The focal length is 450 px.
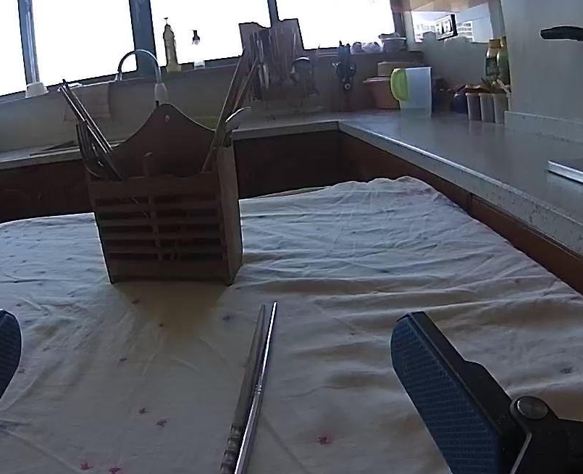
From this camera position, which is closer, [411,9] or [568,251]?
[568,251]

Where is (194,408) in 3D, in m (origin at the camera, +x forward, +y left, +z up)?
(0.267, 0.058, -0.111)

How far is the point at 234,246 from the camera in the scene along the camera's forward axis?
1.526 feet

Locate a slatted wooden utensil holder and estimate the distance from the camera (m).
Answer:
(169,223), 0.437 m

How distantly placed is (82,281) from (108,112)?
1.661m

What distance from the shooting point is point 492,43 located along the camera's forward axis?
1210 millimetres

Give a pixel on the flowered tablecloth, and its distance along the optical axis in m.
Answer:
[375,266], 0.459 m

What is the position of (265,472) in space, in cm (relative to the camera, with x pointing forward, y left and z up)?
(21.4, 0.8, -12.5)

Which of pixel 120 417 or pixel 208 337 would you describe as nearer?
pixel 120 417

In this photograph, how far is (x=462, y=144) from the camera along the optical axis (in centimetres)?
80.7

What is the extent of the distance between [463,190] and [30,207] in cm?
148.7

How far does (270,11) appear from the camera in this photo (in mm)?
2008

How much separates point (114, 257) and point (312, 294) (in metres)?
0.216

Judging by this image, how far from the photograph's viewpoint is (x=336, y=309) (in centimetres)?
38.4

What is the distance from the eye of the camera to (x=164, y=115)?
46.7 cm

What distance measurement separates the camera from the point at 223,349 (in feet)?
1.096

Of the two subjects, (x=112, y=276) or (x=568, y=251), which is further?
(x=112, y=276)

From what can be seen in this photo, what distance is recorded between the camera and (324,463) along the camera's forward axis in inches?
8.58

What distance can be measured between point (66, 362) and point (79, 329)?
0.181ft
